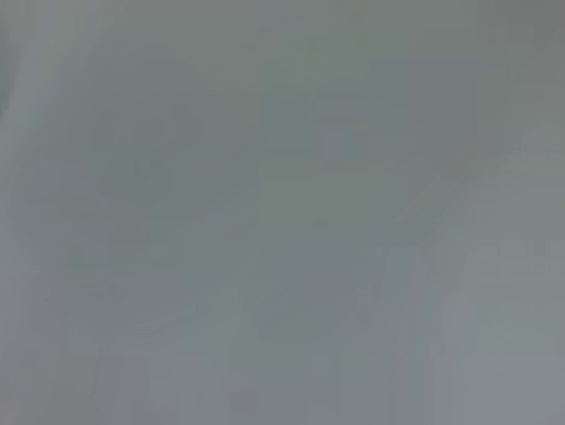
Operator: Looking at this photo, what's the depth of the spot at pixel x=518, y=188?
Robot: 0.221 metres
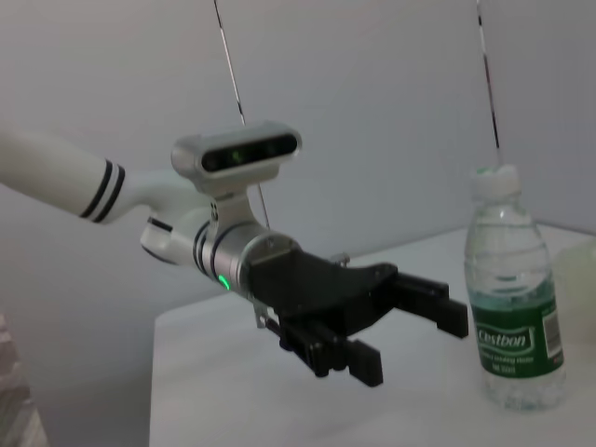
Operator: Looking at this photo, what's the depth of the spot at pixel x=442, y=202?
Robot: 0.925 metres
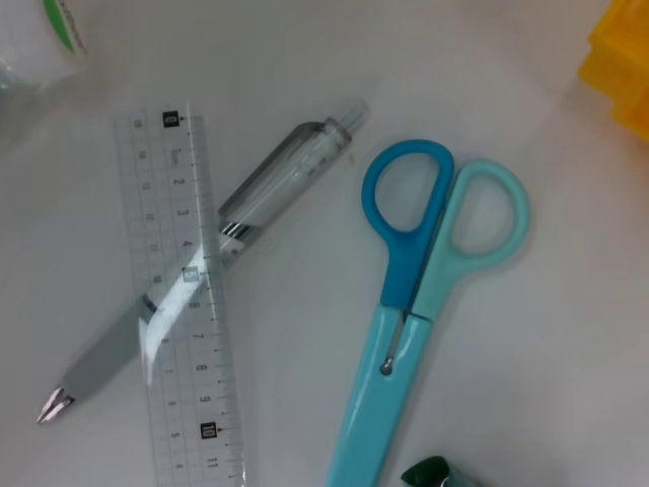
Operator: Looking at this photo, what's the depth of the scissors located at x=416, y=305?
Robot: 0.190 metres
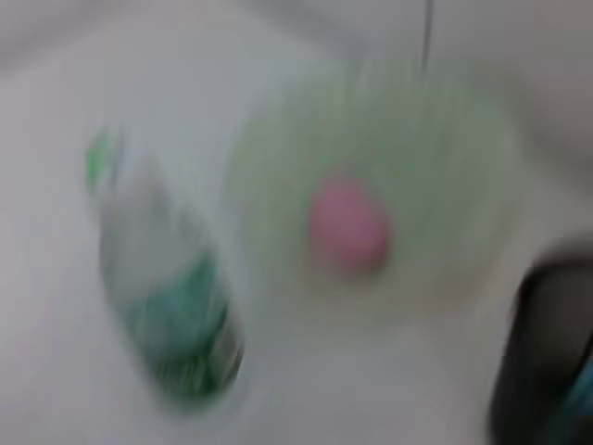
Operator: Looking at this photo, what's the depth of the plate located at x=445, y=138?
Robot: 0.435 metres
